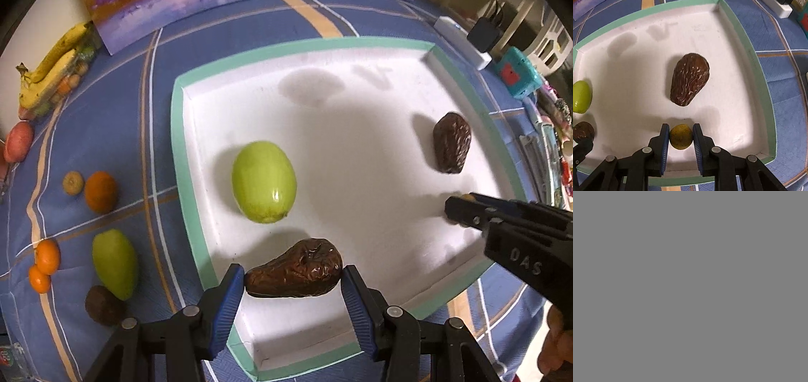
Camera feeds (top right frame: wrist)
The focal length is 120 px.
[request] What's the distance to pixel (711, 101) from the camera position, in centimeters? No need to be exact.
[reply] 14 centimeters
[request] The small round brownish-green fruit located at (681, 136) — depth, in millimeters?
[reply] 109 millimeters
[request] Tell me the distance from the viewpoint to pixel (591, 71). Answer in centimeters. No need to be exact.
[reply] 16 centimeters
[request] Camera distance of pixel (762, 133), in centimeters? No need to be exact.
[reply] 12 centimeters
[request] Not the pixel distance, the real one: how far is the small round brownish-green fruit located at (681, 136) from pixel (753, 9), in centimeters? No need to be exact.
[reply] 25 centimeters
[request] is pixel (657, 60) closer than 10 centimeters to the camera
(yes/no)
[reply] no
